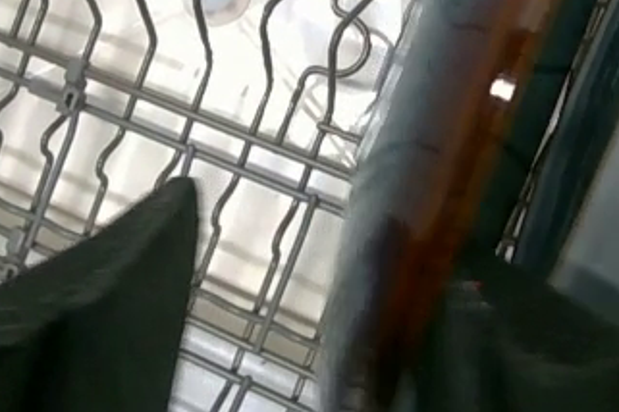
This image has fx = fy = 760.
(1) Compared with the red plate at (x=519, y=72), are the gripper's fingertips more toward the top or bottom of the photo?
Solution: The gripper's fingertips are closer to the bottom edge than the red plate at (x=519, y=72).
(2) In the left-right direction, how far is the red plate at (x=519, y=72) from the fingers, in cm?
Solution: I'd say 3.1 cm right.
